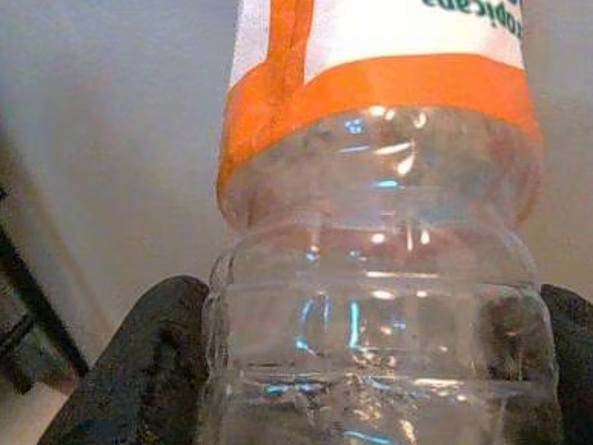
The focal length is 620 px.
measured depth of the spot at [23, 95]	51.7 cm
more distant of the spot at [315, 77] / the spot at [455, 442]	The spot at [315, 77]
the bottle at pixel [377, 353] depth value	6.8 cm
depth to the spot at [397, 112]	8.1 cm
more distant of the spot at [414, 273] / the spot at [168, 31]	The spot at [168, 31]
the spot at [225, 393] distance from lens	7.2 cm
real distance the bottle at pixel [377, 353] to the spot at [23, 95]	51.9 cm
